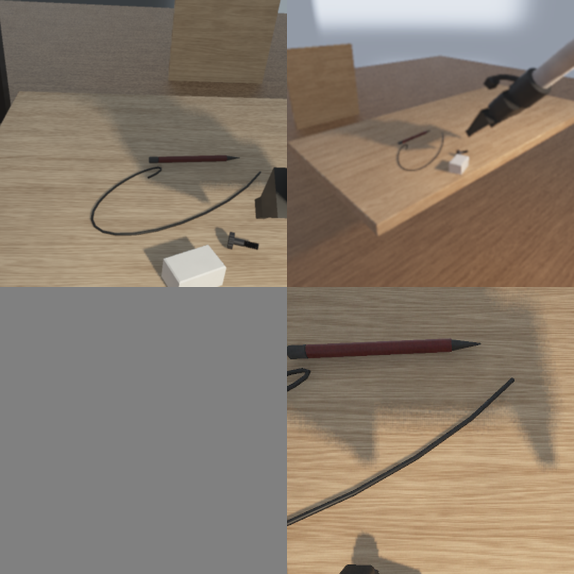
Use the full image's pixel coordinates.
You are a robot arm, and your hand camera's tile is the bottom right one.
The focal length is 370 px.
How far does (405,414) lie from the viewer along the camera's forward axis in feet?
0.85

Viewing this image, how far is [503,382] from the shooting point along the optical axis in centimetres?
26.9

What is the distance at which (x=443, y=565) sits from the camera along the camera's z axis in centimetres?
19.4

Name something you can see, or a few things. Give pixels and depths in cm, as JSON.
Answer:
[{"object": "pen", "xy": [377, 348], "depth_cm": 28.7}]

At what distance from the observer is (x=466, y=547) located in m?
0.20

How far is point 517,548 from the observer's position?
7.66 inches

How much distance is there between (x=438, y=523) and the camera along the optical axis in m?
0.21

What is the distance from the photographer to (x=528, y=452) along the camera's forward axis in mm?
231
